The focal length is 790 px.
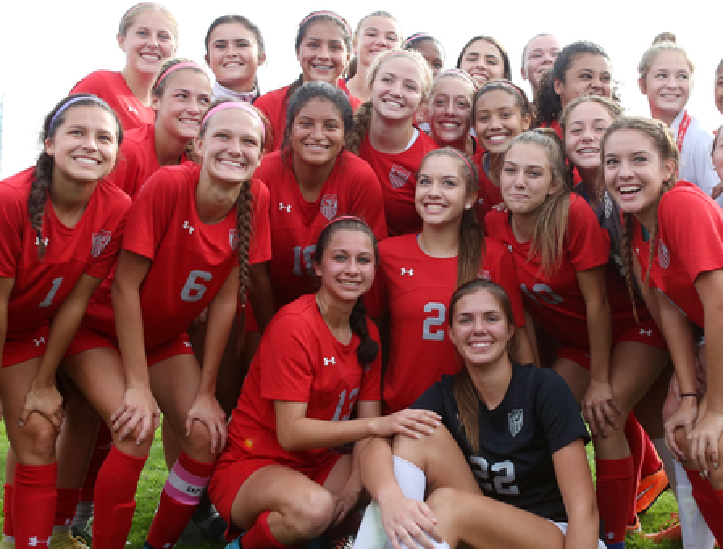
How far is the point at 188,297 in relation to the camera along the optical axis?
3875 millimetres

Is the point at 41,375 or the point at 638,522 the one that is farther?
the point at 638,522

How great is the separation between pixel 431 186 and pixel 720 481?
189cm

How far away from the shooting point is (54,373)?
143 inches

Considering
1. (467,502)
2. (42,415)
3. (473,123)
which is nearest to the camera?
(467,502)

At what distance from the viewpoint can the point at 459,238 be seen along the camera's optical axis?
4026 mm

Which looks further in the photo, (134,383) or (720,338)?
(134,383)

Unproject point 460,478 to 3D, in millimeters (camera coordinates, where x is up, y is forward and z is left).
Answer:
(-838, 3178, -407)

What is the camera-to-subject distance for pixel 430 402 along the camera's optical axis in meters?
3.37

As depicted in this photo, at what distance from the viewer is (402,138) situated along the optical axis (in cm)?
452

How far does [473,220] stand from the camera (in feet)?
13.3

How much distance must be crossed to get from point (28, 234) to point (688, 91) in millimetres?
3530

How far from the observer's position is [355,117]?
4610mm

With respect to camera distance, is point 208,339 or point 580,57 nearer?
point 208,339

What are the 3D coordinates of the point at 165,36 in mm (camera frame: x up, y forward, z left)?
(1425, 4935, 1170)

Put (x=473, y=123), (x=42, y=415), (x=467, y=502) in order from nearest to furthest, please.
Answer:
1. (x=467, y=502)
2. (x=42, y=415)
3. (x=473, y=123)

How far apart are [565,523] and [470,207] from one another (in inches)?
65.2

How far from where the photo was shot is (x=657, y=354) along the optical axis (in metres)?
3.85

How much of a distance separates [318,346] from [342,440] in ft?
1.56

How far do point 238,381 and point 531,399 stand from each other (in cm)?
203

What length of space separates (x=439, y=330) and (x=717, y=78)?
2319 mm

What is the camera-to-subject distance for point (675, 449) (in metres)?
3.26

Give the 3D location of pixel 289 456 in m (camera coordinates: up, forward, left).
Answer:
(-0.87, 3.76, 0.34)
